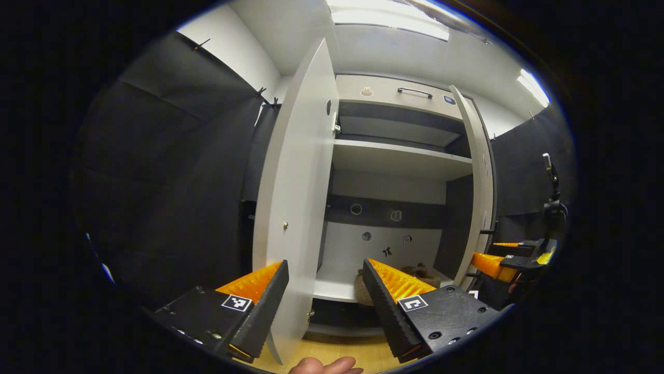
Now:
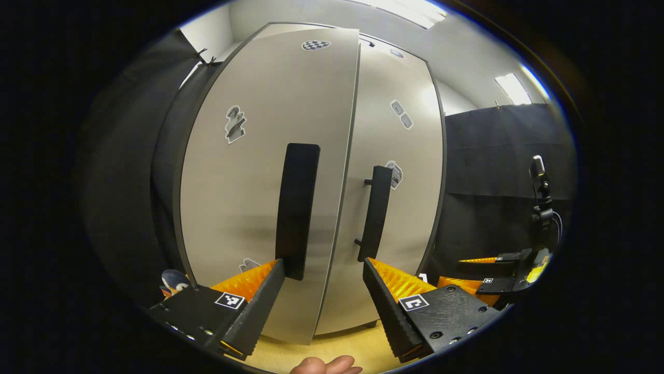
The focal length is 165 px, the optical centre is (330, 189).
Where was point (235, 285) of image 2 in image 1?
on the gripper
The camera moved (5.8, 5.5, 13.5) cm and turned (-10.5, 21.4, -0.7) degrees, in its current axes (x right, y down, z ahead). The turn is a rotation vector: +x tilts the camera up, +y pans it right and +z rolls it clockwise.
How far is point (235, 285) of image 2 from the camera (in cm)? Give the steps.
In image 1: it moves with the camera, so can't triangulate
Depth by eye ≈ 8.1 cm
